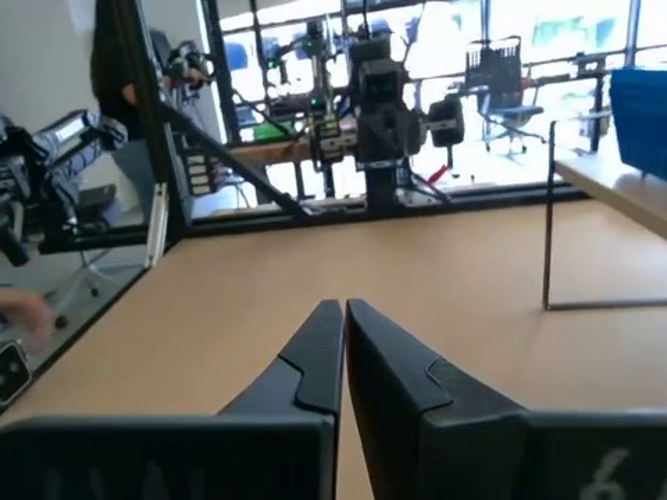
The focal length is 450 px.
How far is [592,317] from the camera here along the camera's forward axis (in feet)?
1.437

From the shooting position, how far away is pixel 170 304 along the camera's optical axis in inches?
23.20

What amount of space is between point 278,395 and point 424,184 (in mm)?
746

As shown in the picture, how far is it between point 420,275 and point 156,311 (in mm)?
341

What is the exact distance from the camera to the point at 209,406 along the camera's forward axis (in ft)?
1.274

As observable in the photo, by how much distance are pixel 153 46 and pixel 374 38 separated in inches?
16.10

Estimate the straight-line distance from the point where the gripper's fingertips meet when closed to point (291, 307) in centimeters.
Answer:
44.1

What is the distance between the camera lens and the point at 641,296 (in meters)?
0.459

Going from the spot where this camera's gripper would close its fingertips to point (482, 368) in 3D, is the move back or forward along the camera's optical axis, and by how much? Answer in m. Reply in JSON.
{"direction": "forward", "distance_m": 0.275}

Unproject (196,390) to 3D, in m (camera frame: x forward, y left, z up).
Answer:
(0.409, 0.126, -0.130)

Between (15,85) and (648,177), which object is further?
(15,85)

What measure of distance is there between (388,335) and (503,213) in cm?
71.4

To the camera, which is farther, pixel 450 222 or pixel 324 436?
pixel 450 222

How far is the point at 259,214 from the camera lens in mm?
857

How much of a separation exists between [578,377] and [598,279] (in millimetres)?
185

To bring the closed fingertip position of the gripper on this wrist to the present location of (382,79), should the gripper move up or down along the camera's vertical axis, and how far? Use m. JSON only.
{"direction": "up", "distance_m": 0.230}

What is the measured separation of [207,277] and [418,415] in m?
0.634

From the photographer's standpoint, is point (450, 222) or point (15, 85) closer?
point (450, 222)

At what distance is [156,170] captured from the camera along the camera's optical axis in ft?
2.675

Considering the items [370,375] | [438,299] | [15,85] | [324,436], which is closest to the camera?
[324,436]

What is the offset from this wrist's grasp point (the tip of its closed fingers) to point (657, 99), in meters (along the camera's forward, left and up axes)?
(0.172, -0.191, 0.110)

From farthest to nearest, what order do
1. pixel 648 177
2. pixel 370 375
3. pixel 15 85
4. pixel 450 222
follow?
pixel 15 85 → pixel 450 222 → pixel 648 177 → pixel 370 375

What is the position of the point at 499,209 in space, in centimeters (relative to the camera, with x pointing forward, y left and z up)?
(76.8, -27.6, 6.8)

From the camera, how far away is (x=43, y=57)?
10.391 ft

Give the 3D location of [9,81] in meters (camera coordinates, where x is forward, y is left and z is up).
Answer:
(3.206, 2.406, 1.253)

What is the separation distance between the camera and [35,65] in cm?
318.1

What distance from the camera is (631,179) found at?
1.022ft
